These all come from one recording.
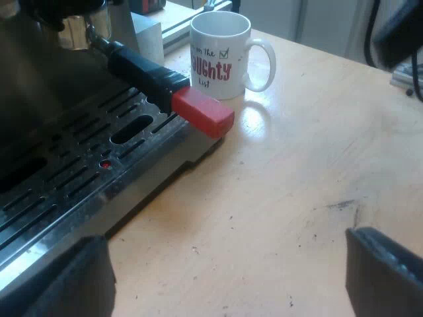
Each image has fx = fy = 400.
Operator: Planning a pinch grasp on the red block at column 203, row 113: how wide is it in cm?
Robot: 2.6 cm
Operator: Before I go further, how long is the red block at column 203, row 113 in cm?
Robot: 5.2 cm
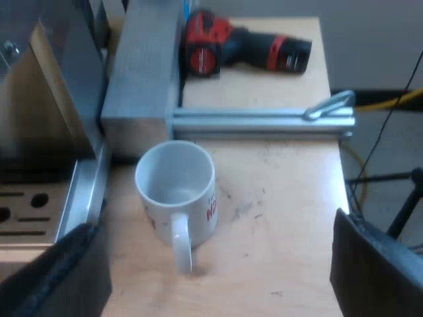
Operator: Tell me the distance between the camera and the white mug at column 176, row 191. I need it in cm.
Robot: 47.8 cm
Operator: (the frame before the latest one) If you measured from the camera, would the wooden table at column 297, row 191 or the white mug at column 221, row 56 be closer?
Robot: the wooden table
